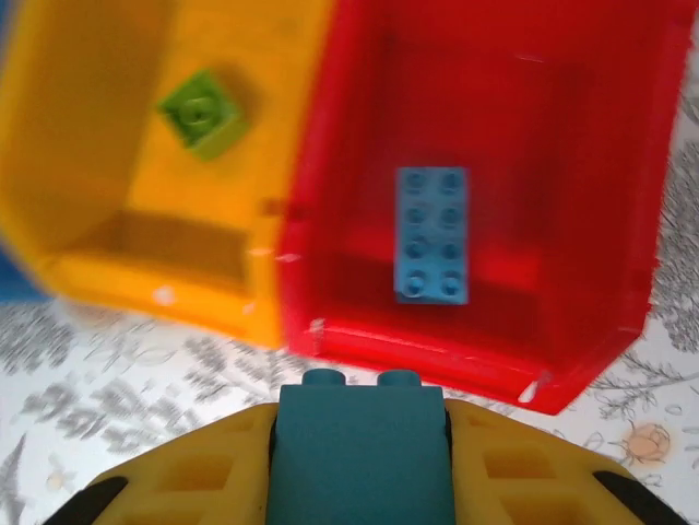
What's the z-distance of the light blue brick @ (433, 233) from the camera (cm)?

19.4cm

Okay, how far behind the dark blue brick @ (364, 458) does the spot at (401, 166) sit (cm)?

14.6cm

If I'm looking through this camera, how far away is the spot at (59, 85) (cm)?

17.5cm

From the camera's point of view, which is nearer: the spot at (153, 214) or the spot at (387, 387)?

The spot at (387, 387)

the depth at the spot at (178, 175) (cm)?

22.9cm

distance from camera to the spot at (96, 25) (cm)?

18.7cm

